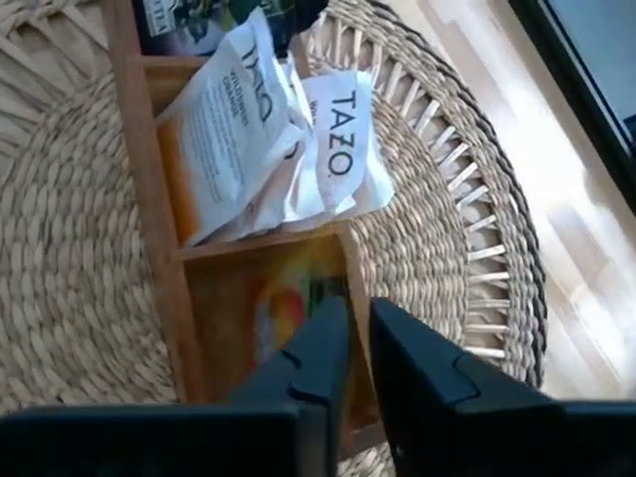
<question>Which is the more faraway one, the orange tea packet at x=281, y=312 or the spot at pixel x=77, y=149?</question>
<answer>Of the pair the orange tea packet at x=281, y=312 and the spot at pixel x=77, y=149, the one farther out is the spot at pixel x=77, y=149.</answer>
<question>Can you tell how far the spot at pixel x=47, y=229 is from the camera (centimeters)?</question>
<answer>Relative to the camera, the spot at pixel x=47, y=229 sits at a depth of 19 centimeters.</answer>
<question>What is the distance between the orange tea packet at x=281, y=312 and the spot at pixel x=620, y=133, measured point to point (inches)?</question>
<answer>The distance from the orange tea packet at x=281, y=312 to the spot at pixel x=620, y=133 is 14 inches.</answer>
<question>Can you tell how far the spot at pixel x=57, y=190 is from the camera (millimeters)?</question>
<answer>The distance between the lens and the spot at pixel x=57, y=190 is 191 millimeters.</answer>
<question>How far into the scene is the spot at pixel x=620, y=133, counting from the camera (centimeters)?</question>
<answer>The distance between the lens and the spot at pixel x=620, y=133 is 37 centimeters.</answer>
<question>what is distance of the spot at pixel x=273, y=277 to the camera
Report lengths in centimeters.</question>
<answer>The spot at pixel x=273, y=277 has a depth from the camera of 17 centimeters.</answer>
